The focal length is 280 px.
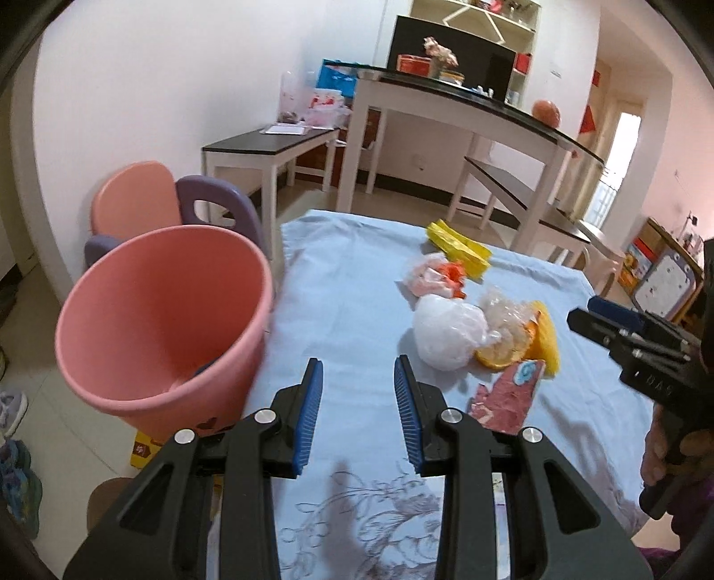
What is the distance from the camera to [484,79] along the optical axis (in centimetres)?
106.1

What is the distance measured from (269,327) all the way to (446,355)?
14.7cm

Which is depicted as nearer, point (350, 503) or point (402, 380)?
point (402, 380)

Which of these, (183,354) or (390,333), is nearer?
(390,333)

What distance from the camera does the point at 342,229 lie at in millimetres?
345

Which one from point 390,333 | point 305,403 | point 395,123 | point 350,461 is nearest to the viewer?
point 305,403

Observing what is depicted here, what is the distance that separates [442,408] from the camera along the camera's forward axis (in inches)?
3.30

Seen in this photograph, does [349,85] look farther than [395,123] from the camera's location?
No

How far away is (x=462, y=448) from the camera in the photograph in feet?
0.20

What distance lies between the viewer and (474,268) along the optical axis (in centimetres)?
33.7

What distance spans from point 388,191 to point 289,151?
112.4 centimetres

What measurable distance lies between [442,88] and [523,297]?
0.52 meters

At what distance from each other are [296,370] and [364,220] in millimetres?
239

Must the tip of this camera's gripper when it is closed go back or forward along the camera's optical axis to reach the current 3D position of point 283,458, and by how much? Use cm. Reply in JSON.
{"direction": "back", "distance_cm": 6.6}

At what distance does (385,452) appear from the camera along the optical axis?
0.540ft

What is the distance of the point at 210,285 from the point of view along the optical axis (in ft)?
0.96

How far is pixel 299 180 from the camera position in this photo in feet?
5.88

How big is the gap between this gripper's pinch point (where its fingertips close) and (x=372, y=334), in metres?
0.11

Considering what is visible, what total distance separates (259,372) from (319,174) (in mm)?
1731

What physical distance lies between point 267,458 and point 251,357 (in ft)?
0.43

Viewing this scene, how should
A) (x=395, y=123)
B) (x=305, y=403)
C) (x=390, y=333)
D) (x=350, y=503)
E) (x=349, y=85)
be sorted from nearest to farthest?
1. (x=305, y=403)
2. (x=350, y=503)
3. (x=390, y=333)
4. (x=349, y=85)
5. (x=395, y=123)

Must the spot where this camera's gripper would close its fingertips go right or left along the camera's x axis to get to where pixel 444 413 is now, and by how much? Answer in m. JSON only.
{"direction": "right", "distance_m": 0.027}

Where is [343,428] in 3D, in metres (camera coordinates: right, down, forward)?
(-0.010, 0.091, 0.170)

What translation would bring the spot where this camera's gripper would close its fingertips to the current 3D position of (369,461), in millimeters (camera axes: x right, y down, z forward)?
(8, 75, 26)

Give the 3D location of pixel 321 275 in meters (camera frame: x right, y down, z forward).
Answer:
(-0.037, -0.019, 0.283)

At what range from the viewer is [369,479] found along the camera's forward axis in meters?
0.15

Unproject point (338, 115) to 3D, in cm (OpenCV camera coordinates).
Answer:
(-11.0, -99.5, 129.5)
